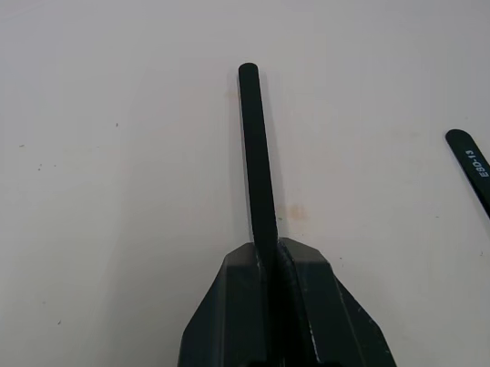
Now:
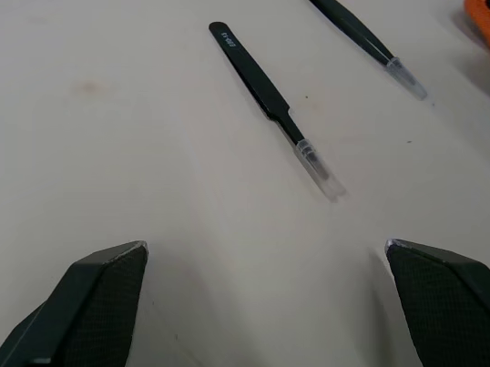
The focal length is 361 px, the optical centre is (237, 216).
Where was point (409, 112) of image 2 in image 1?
out of view
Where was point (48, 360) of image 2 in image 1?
on the gripper
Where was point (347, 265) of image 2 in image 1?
out of view
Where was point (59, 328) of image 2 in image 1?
on the gripper
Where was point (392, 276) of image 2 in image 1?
out of view
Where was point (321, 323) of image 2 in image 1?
out of view
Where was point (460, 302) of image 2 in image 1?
on the gripper
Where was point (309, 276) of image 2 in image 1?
out of view
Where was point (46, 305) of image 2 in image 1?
on the gripper
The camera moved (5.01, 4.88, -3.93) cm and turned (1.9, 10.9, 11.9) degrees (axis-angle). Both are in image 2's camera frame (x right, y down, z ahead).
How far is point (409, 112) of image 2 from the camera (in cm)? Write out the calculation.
In image 1: out of view, so can't triangulate
Depth by eye ~ 14.9 cm
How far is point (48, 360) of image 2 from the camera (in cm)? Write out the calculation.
In image 1: it moves with the camera, so can't triangulate
Depth by eye ~ 5.5 cm
